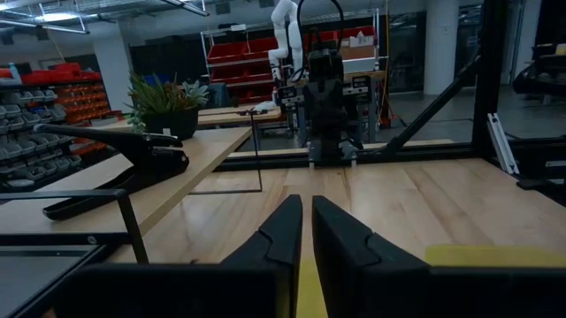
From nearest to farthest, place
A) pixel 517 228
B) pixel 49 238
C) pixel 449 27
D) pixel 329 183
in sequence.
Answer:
pixel 49 238, pixel 517 228, pixel 329 183, pixel 449 27

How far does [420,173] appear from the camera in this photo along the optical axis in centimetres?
64.9

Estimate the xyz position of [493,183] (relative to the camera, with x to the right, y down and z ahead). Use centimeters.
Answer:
(41.5, 4.3, 56.3)

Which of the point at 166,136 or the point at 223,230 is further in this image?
the point at 223,230

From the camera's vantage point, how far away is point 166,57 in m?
4.518

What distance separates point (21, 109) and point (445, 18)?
19.614 ft

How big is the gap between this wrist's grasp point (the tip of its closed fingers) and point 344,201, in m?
0.455

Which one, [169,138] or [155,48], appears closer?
[169,138]

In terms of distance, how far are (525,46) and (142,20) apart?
5933 millimetres

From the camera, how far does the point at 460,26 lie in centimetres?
435.0

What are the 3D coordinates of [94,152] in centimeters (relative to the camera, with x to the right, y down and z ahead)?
(-287.0, -14.1, 426.6)

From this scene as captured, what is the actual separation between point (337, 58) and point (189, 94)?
11.72 inches

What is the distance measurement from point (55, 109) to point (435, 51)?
5622 millimetres

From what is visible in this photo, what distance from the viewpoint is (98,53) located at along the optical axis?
15.012 feet

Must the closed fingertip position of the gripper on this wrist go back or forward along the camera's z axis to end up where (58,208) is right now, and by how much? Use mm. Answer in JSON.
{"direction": "forward", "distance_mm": 143}

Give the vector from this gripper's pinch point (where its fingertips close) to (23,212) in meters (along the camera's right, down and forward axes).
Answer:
(-0.271, 0.032, 0.173)

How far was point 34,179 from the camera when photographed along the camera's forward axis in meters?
3.619

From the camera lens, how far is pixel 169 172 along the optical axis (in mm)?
344

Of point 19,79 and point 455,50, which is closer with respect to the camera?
point 19,79

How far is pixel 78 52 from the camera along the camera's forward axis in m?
4.559

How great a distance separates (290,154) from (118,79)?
16.038ft

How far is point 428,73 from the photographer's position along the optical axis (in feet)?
14.648

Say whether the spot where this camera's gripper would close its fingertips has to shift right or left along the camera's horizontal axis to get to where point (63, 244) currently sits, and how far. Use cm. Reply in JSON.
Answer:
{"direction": "left", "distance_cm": 19.4}

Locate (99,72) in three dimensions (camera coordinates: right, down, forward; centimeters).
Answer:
(-304.3, -145.9, 464.8)

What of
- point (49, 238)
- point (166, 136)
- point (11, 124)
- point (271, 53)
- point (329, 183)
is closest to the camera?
point (49, 238)

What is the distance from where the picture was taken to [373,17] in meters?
3.671

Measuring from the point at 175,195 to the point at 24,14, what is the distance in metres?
6.066
